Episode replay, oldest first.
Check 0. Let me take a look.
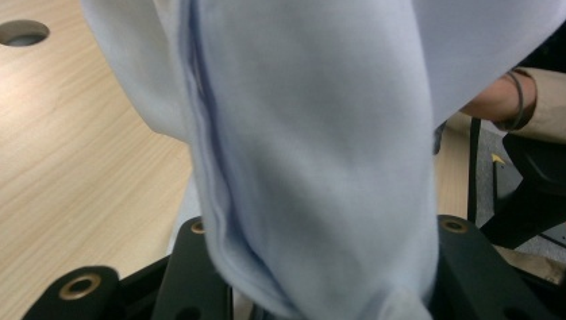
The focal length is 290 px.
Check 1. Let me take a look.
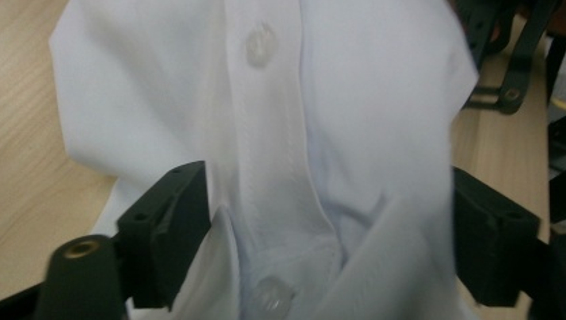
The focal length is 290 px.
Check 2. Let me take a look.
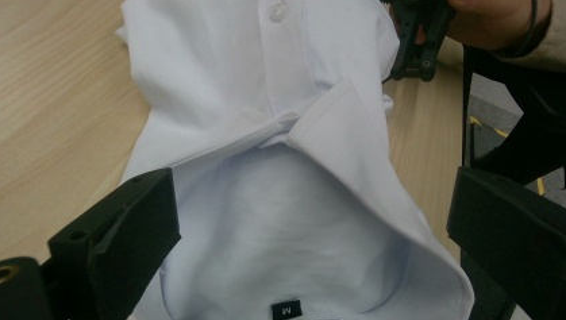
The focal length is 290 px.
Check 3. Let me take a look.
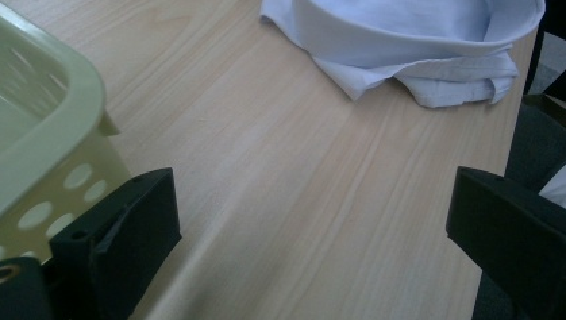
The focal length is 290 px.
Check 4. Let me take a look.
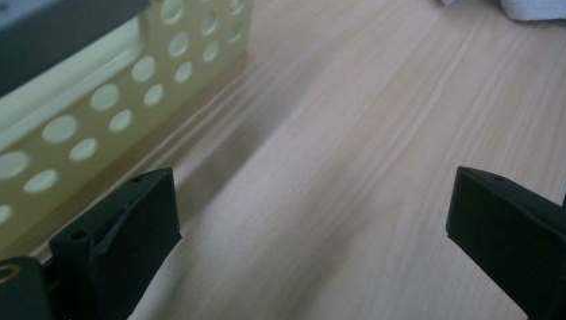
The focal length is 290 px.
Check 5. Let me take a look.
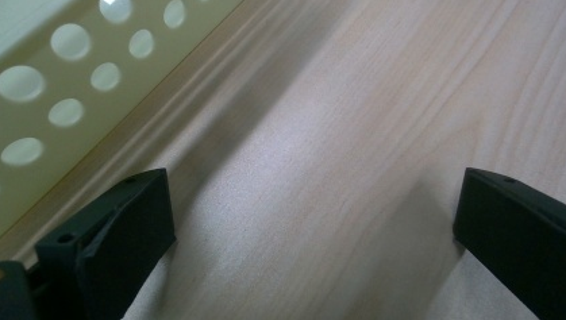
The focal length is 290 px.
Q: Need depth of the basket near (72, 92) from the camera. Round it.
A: approx. 8 centimeters
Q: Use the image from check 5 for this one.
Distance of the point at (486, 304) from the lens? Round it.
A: approx. 9 centimeters
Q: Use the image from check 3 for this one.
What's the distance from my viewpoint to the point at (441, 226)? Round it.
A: approx. 17 centimeters
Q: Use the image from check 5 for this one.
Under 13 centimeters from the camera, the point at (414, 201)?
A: yep
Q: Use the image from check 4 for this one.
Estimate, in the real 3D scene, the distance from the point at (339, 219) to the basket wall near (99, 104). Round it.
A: approx. 10 centimeters
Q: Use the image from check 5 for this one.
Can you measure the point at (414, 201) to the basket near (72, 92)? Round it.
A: approx. 11 centimeters
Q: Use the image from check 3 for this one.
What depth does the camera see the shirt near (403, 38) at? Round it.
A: approx. 17 centimeters
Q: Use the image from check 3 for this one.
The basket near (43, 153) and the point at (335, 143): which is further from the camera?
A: the point at (335, 143)
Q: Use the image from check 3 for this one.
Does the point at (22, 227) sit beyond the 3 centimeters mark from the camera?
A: yep
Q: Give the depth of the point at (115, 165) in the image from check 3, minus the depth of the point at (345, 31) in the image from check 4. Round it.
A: -6 centimeters
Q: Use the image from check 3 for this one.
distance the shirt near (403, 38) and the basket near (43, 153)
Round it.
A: approx. 17 centimeters
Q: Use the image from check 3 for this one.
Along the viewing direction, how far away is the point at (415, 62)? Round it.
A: approx. 17 centimeters
